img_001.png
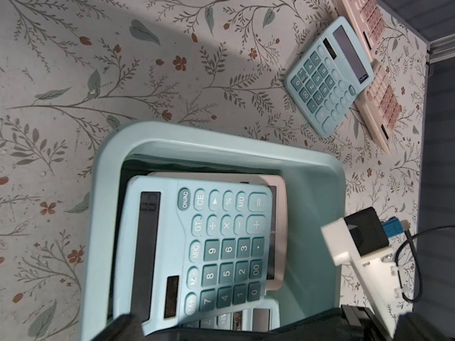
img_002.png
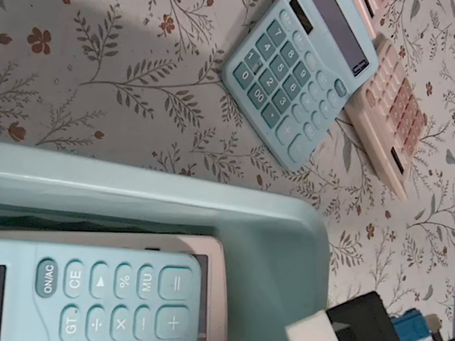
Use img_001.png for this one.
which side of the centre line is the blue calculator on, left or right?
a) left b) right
b
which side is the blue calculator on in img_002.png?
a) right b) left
a
